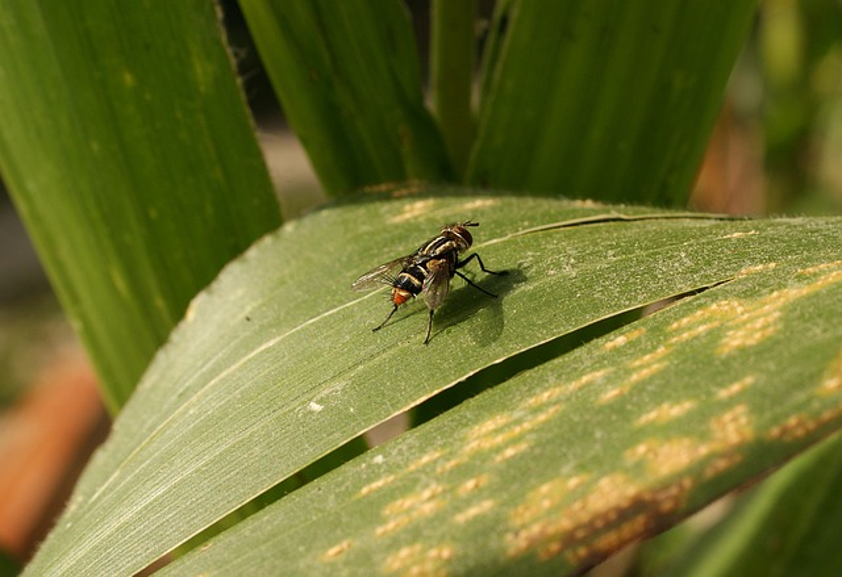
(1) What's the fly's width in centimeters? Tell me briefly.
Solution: Something like 0.5 cm.
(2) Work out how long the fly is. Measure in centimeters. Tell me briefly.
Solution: It's about 1.1 cm long.
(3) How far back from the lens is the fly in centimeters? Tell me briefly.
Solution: It's 11.0 cm away.
